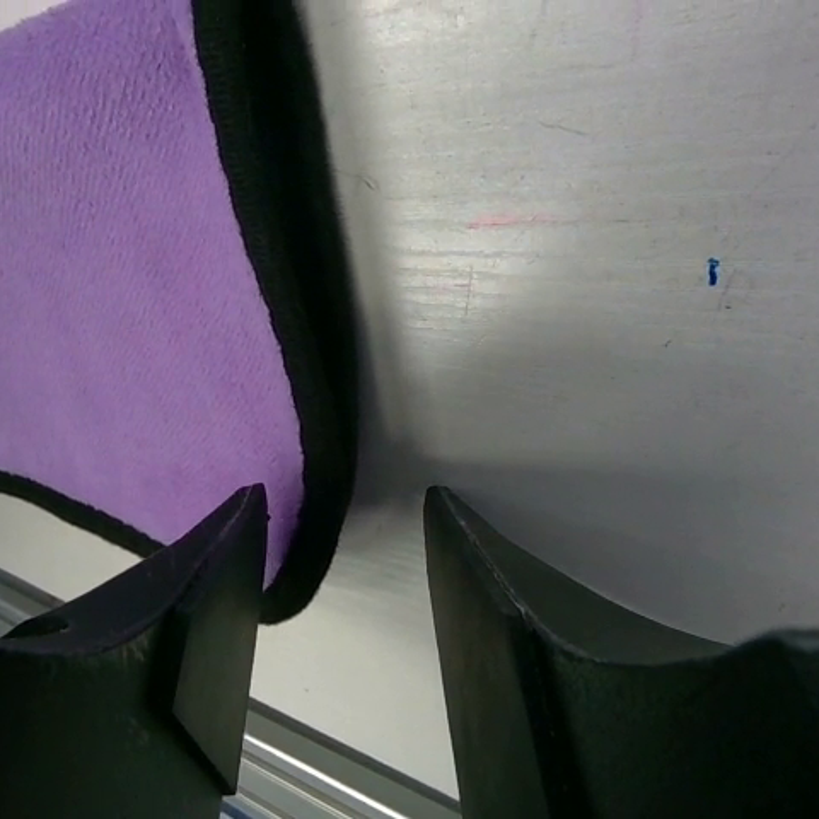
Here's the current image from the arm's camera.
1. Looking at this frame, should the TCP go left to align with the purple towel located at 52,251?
Yep
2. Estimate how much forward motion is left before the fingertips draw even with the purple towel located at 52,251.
6.6cm
